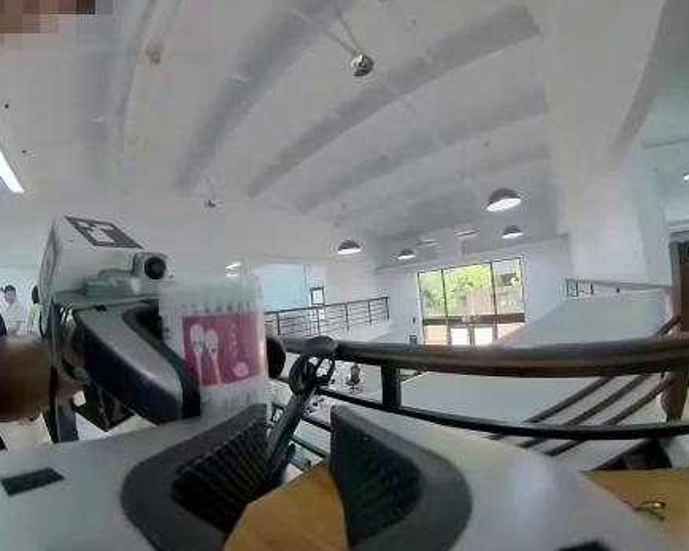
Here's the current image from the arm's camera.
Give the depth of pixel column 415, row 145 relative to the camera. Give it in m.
3.965 metres
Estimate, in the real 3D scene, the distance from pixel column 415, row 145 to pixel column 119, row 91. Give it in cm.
426.2 centimetres
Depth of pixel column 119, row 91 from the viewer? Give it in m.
1.370 metres
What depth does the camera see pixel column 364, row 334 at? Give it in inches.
270.2 inches
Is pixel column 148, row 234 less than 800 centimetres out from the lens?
yes
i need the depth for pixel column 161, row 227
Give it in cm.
358.4 centimetres
